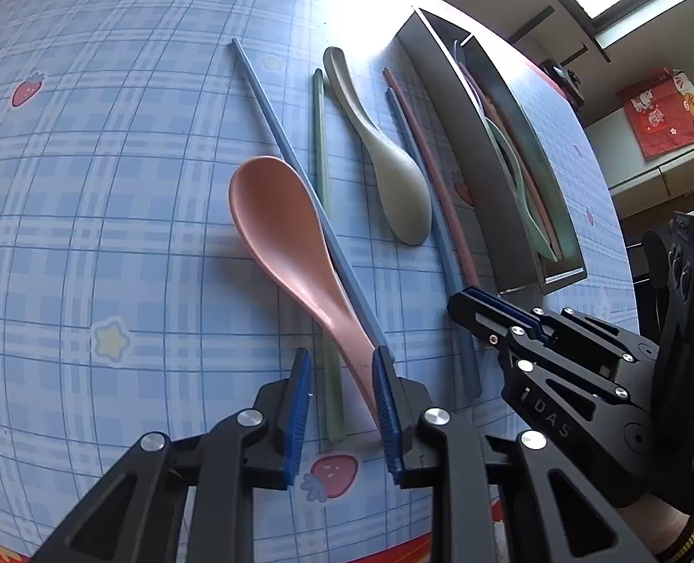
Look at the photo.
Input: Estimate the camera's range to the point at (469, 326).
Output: Maybe 17.0 cm.
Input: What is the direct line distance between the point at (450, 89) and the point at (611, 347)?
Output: Roughly 21.5 cm.
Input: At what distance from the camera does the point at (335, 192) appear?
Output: Depth: 17.2 cm.
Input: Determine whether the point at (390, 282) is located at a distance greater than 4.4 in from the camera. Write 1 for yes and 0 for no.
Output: 1
